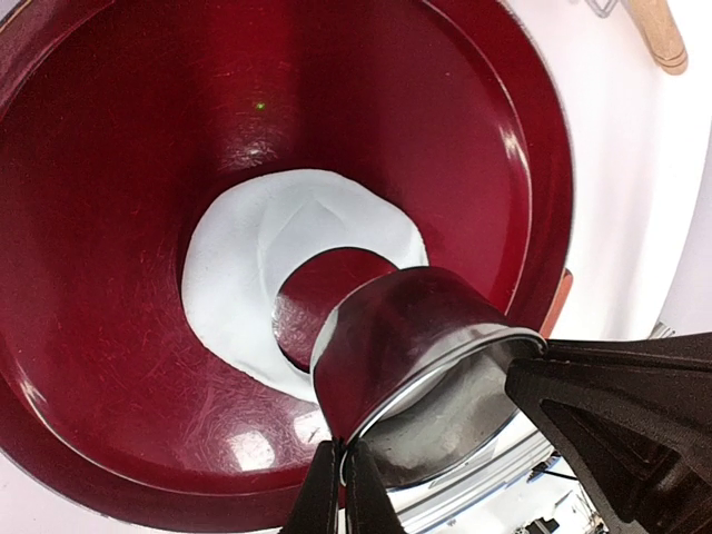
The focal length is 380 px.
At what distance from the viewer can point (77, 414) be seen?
135 mm

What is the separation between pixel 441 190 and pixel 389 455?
0.376 feet

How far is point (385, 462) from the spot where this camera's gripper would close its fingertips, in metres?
0.024

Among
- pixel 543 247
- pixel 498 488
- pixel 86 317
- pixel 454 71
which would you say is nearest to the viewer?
pixel 86 317

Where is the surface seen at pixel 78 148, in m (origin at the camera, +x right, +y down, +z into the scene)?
(-0.087, -0.036, 0.099)

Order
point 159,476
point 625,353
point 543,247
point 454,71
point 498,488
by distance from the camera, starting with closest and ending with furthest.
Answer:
point 625,353 → point 454,71 → point 159,476 → point 543,247 → point 498,488

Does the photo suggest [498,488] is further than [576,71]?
Yes

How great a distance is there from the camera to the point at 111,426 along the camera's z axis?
14.6cm

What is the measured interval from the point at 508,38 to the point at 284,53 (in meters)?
0.092

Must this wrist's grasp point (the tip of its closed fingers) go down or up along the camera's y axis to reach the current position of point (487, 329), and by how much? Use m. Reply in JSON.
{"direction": "up", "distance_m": 0.034}

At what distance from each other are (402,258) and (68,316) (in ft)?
0.464

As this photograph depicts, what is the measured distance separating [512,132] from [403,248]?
84 millimetres

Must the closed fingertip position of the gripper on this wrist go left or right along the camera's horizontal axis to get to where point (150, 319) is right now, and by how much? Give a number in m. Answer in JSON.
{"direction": "left", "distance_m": 0.078}

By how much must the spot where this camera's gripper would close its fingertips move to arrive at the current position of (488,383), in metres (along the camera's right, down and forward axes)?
(0.049, -0.009, 0.026)

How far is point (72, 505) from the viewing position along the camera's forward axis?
0.515ft

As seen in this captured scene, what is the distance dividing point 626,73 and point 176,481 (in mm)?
395

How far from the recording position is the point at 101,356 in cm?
13.2

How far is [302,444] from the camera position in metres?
0.203

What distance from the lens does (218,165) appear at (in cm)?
12.3

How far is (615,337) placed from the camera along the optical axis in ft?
1.245

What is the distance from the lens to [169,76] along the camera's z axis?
103 millimetres

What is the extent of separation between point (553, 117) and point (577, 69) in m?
0.061

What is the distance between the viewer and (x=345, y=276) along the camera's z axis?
0.500 feet

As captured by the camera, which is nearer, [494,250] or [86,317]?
[86,317]

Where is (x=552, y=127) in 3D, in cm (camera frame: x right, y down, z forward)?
(10.0, -6.5, 15.9)

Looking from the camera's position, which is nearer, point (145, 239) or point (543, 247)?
point (145, 239)

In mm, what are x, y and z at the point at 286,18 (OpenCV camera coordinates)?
(-20, -82, 109)
